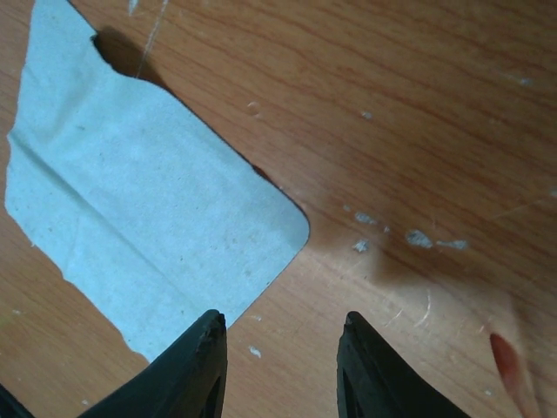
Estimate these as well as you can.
depth from camera for the point at <26, 142>
Answer in cm.
~16.1 cm.
Can you tell me which is farther away, the point at <362, 377> or the point at <206, 196>?
The point at <206, 196>.
Find the depth of the point at <220, 364>. Answer in cm.
~9.6 cm.
What's the distance between the point at <117, 289> and the point at <220, 364> in cm?
~10.0 cm.
Q: distance between the point at <206, 196> and the point at <286, 266> in cm?
~3.8 cm.
Looking at this photo, what's the depth of the point at <286, 266> in cm?
~11.9 cm.
Depth to the point at <125, 154>, please. Answer in cm.
~13.5 cm.
The point at <26, 142> from the point at <362, 377>, distance in cm?
~17.8 cm.
